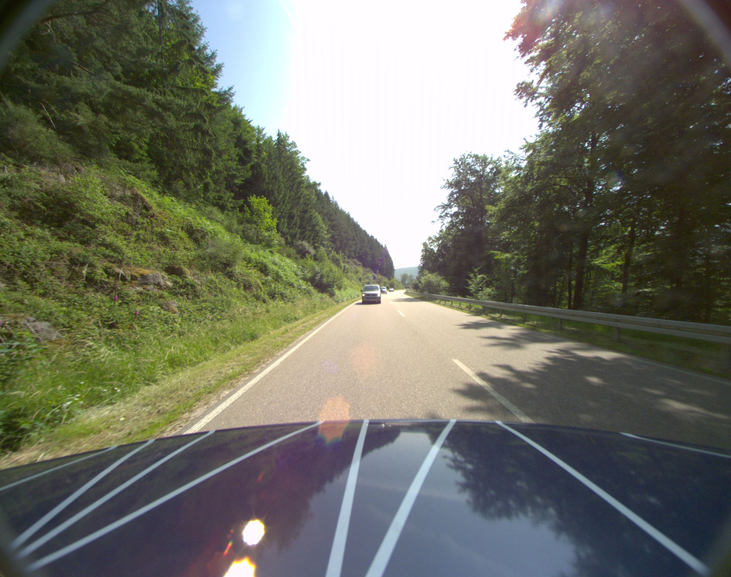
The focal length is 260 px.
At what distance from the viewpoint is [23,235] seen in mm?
7421

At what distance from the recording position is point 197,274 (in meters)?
12.2

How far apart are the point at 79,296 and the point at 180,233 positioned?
7785mm

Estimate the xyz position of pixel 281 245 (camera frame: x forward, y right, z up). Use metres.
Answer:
(32.44, -10.87, 5.81)

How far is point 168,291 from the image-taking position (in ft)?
33.5

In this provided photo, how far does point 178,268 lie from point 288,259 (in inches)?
751

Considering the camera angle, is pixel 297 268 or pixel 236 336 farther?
pixel 297 268

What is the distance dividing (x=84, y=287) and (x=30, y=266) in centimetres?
129

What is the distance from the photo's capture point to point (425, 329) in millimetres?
10097

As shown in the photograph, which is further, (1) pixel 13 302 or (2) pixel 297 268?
(2) pixel 297 268

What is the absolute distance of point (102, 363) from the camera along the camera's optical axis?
14.4 ft

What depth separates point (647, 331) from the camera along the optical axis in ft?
19.0

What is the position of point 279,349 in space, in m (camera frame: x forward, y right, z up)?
(7.33, -2.50, -1.65)

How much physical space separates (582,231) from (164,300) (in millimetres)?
26152

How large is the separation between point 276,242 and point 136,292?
64.1 feet

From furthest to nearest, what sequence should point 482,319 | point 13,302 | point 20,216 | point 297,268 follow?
point 297,268
point 482,319
point 20,216
point 13,302

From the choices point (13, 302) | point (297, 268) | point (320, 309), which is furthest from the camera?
point (297, 268)

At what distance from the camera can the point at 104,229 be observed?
10550 mm

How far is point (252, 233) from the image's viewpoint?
91.9 ft

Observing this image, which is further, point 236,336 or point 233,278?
point 233,278

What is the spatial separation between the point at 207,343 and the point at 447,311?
44.9ft

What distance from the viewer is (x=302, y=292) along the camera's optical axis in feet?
80.2

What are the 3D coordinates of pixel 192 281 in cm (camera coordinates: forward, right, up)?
(1146, -780, 45)
